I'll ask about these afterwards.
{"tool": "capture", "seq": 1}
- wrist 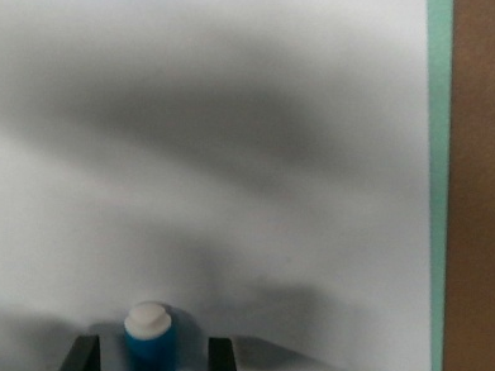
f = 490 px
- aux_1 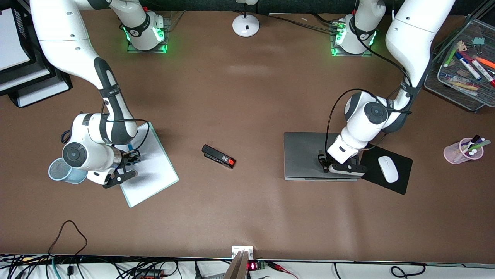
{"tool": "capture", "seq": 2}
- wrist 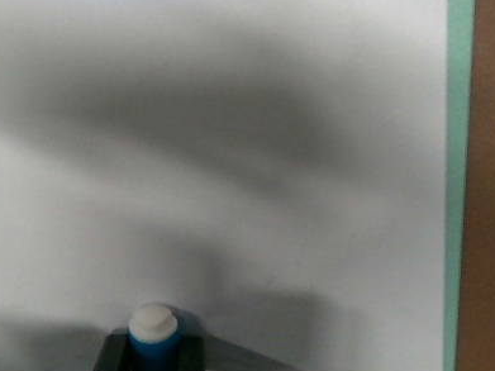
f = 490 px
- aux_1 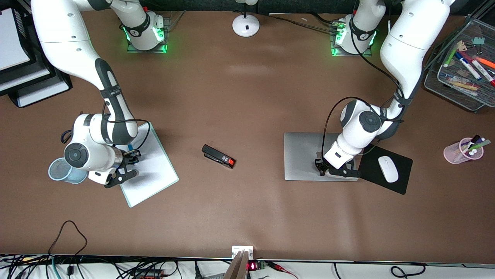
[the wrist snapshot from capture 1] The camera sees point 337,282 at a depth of 16 centimeters.
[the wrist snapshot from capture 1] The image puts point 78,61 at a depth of 14 centimeters.
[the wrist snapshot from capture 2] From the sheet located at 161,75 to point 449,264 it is 10 centimeters.
